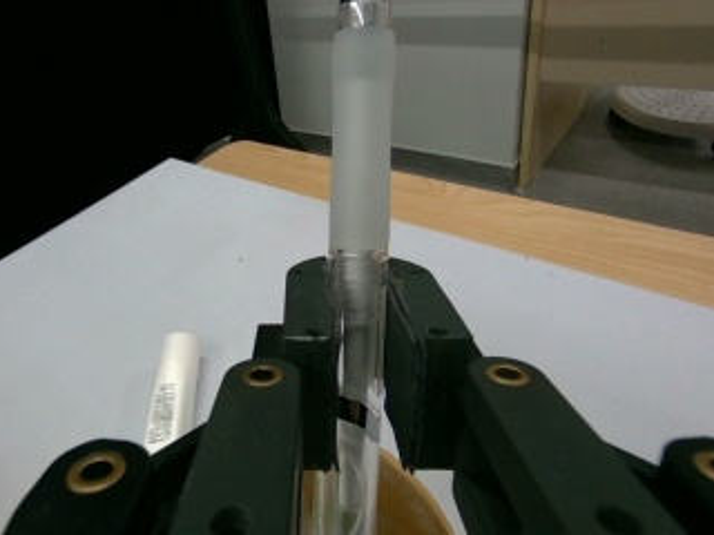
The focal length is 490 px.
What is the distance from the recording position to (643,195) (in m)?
1.44

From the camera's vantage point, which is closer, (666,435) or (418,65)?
(666,435)

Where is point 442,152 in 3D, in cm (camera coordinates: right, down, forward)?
(26.4, -36.0, 155.1)

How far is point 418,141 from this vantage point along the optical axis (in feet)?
5.12

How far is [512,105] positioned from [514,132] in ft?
0.26

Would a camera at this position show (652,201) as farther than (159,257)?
Yes

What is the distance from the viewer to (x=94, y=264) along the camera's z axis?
396 millimetres

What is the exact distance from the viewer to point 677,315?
0.28m

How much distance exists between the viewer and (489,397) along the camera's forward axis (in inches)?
2.59

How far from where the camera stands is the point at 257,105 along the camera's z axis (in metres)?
1.28

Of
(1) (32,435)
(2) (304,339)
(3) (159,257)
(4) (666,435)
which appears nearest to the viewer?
(2) (304,339)

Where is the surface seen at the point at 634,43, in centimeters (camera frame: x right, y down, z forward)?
(63.5, -51.7, 117.5)

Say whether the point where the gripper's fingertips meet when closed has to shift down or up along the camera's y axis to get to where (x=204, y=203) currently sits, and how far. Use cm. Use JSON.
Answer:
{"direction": "up", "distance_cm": 6.7}

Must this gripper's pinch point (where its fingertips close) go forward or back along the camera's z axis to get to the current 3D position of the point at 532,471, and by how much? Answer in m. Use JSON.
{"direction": "back", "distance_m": 0.059}

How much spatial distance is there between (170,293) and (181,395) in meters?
0.12

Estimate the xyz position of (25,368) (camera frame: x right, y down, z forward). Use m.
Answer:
(-0.227, 0.070, 0.311)

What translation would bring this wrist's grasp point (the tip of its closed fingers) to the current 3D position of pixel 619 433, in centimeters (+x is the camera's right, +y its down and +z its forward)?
(12.2, 7.0, 12.2)

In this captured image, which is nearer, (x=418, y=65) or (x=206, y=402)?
(x=206, y=402)

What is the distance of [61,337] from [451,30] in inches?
50.87

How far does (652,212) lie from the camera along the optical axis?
1380 mm

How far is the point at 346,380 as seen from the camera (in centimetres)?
8.7

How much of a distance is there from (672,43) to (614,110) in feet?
1.95

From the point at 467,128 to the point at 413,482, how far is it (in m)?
1.43

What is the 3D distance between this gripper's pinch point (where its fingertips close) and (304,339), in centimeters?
4.0

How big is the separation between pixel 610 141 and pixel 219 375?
5.739 ft

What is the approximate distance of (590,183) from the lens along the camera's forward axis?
152.0cm

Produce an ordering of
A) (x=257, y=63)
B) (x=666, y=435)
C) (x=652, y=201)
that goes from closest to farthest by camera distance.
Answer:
1. (x=666, y=435)
2. (x=257, y=63)
3. (x=652, y=201)
